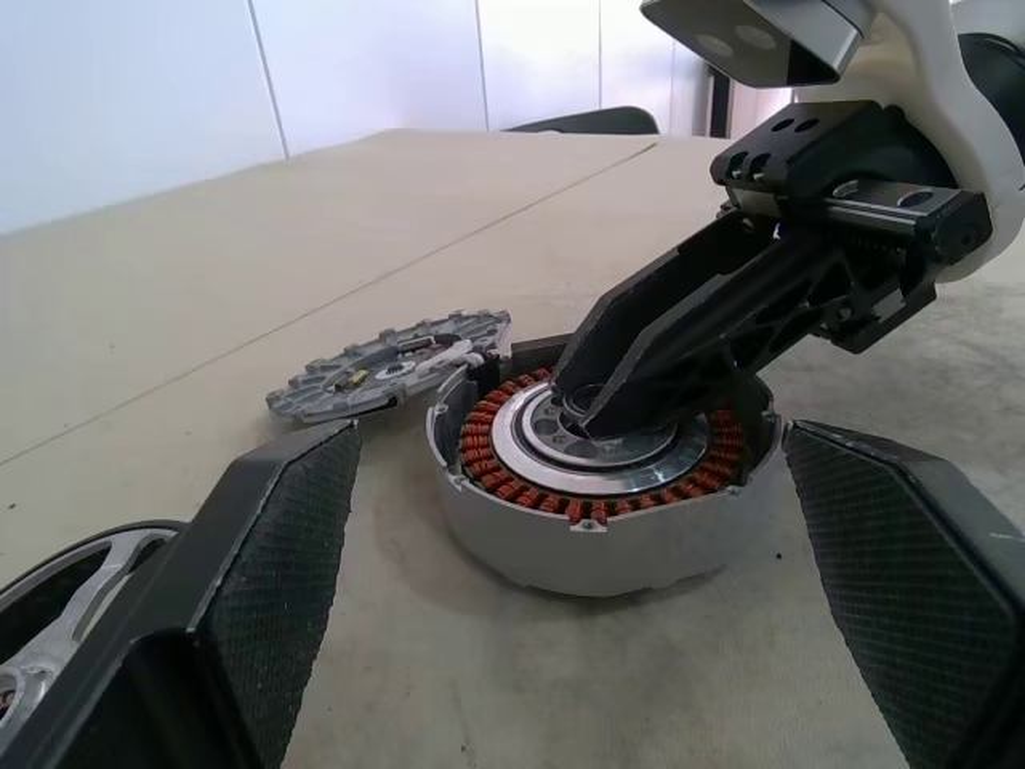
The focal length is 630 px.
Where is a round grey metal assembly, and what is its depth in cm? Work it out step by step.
Pixel: (364, 383)
Endpoints: (278, 414), (509, 317)
Size in the image = sqrt((509 - 278)^2 + (414 - 317)^2) = 251 px
True size: about 8.6 cm
Depth = focal length * true size / size in the image = 630 * 8.6 / 251 = 21.6 cm
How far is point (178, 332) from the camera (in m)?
0.302
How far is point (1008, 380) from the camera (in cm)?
20.8
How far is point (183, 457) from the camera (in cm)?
21.3
